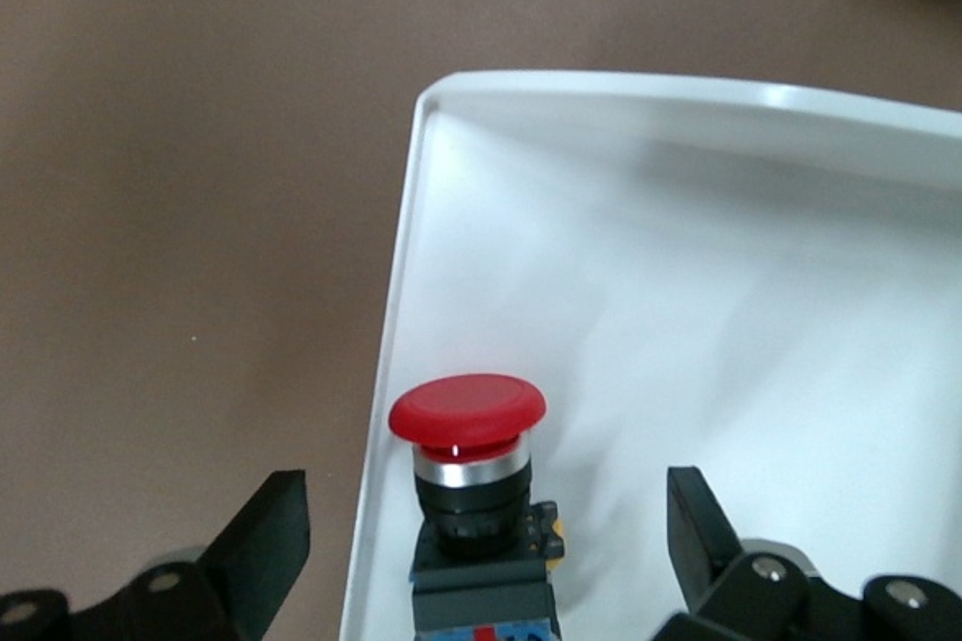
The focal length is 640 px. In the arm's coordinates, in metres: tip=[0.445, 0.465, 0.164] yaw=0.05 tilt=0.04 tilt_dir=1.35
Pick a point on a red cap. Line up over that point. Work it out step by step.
Red cap: pixel (471, 415)
Spot straight below the gripper: (486, 481)
Gap right in the image ~ -0.003 m
Gap up in the image ~ 0.021 m
Image right, in the arm's axes = (cos(yaw), sin(yaw)) = (cos(0.05), sin(0.05)) = (0.999, 0.050)
Image up, in the arm's axes = (-sin(yaw), cos(yaw)) = (-0.050, 0.999)
Move = gap right * image right + gap up * image up = -0.003 * (0.999, 0.050) + 0.021 * (-0.050, 0.999) = (-0.004, 0.021) m
Target = tip + move = (0.445, 0.465) + (-0.004, 0.021) = (0.441, 0.486) m
Distance to move = sqrt((-0.004)**2 + 0.021**2) = 0.021 m
Lined up before the move (within 0.02 m)? 0.021 >= 0.02, so no
